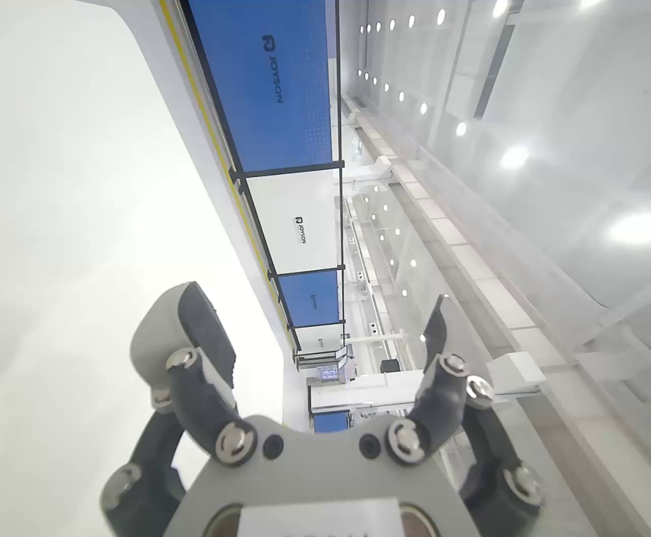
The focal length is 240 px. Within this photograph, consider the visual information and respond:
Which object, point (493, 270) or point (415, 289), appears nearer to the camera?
point (493, 270)

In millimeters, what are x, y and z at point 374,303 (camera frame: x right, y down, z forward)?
(1558, 623, 6730)

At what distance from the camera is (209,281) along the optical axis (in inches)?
16.25

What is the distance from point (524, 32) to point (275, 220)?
4038mm

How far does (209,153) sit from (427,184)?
476.2 cm

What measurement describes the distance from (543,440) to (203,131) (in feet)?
17.239

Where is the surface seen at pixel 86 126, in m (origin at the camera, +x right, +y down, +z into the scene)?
(-0.216, -0.144, 0.205)

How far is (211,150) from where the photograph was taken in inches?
71.80

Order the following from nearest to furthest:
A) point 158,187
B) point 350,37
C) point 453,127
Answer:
point 158,187
point 453,127
point 350,37

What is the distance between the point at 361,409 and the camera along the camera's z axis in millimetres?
4666

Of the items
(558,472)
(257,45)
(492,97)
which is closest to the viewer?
(257,45)

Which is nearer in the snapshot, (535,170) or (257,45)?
(257,45)

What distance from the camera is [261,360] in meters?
0.677

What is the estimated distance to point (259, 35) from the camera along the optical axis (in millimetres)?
1568

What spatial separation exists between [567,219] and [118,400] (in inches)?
158.69

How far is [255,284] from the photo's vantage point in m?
2.494

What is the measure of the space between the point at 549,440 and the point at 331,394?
3.329 meters

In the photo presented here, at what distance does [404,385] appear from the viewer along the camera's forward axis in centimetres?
462.2

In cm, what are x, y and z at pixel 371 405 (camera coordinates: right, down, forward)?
(98.1, 241.3, 451.9)

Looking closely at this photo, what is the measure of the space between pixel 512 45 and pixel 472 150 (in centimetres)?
132.4

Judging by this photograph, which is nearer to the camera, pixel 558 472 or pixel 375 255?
pixel 558 472

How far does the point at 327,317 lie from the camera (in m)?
3.353

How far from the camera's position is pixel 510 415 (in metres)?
3.398
